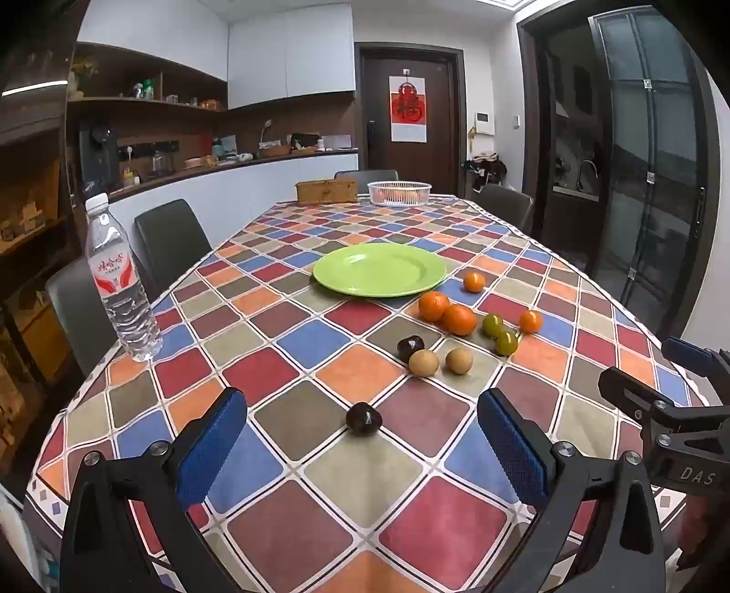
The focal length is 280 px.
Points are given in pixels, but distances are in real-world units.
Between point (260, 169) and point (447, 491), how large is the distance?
231.2cm

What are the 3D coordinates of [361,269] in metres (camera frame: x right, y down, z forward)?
(0.000, -0.071, 0.489)

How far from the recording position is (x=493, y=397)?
0.097 meters

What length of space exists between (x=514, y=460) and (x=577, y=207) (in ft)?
8.531

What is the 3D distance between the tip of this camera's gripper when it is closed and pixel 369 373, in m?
0.150

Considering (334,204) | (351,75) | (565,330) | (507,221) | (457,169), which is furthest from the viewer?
(457,169)

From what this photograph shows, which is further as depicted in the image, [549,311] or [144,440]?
[549,311]

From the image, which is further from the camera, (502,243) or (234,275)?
(502,243)

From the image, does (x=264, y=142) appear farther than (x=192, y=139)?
Yes

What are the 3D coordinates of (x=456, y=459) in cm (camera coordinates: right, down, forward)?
(7.3, 11.6, 18.8)

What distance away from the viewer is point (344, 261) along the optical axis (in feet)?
1.662

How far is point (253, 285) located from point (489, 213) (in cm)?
86.9

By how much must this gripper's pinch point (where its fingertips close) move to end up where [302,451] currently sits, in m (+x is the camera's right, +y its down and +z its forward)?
(-0.047, 0.079, 0.071)

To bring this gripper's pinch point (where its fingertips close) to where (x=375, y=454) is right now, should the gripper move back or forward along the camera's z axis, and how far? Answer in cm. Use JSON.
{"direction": "forward", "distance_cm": 6.8}

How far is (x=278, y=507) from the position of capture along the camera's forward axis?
0.158m

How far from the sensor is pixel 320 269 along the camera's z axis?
46.3 centimetres

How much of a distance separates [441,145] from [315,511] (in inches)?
110.29

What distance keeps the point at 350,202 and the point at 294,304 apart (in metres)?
0.834

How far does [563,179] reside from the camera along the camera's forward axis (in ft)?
6.684

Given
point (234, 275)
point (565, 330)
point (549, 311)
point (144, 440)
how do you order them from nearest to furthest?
1. point (144, 440)
2. point (565, 330)
3. point (549, 311)
4. point (234, 275)

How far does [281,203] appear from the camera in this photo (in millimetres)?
1223

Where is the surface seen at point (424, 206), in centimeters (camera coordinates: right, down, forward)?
(24.4, -39.8, 101.4)

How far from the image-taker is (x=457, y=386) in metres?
0.255

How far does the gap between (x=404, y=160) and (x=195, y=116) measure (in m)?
1.883

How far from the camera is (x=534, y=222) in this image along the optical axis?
6.006 ft

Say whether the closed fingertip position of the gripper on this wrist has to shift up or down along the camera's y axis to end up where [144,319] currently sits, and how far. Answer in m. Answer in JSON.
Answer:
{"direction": "up", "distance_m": 0.022}

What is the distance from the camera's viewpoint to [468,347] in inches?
11.92
